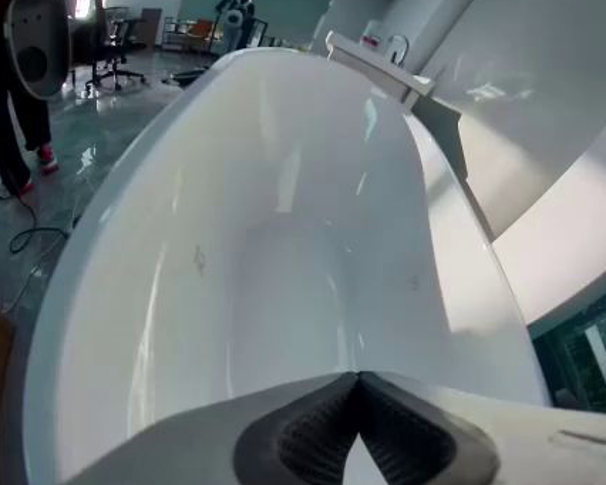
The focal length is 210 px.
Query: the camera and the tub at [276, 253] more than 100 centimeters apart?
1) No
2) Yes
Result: 1)
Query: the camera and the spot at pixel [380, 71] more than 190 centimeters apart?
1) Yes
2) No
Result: 2)
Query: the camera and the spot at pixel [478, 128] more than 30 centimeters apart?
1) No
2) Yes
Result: 2)
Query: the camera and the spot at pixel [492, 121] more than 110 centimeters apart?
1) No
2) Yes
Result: 1)
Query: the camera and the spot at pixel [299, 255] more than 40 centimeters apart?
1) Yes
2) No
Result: 1)
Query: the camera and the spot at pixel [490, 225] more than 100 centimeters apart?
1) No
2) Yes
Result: 1)
